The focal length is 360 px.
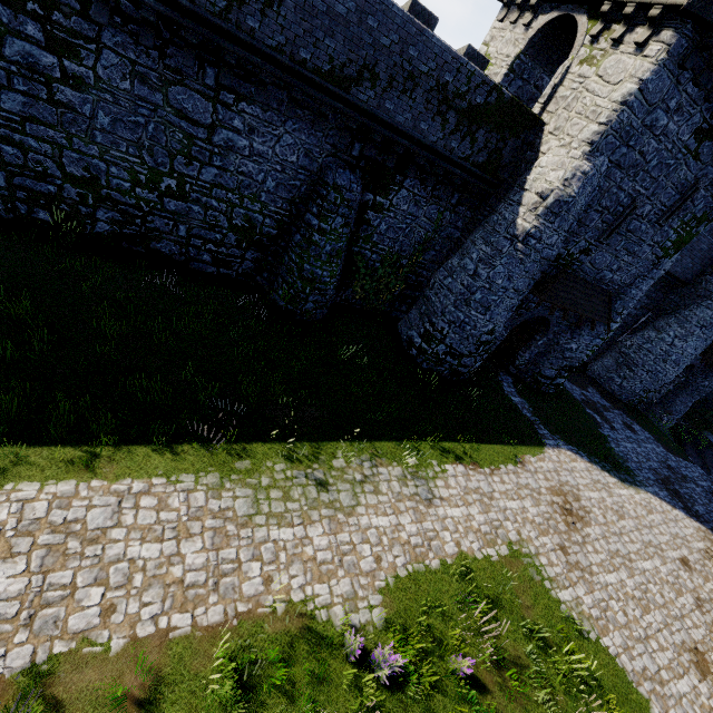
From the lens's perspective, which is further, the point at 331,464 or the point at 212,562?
the point at 331,464

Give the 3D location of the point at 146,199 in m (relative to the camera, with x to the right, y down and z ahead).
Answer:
(-7.19, -5.36, 12.20)

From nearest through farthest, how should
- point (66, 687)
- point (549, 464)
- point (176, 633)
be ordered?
point (66, 687) < point (176, 633) < point (549, 464)

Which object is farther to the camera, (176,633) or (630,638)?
(630,638)

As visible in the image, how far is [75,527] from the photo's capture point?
6.67 metres

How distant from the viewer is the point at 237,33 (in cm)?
954

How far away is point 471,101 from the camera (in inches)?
489

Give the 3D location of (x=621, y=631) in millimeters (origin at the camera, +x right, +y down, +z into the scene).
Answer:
(7880, 8179, 10617)

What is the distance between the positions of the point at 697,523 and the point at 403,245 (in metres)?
20.0

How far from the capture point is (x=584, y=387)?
25.5m

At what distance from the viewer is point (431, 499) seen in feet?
36.4

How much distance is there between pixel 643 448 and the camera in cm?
2219

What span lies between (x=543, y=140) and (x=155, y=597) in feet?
59.5

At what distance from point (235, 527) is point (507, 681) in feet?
23.3

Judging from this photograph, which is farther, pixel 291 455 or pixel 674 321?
pixel 674 321

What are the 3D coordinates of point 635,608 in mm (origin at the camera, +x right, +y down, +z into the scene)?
(9033, 8167, 11539)

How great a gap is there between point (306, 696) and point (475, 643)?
171 inches

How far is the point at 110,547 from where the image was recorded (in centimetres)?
670

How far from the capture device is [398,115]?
12062 millimetres

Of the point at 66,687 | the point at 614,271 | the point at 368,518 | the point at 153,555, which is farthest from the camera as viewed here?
the point at 614,271

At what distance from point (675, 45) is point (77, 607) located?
65.4 feet

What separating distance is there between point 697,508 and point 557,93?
21.7 metres

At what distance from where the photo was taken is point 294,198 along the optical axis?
44.5 ft
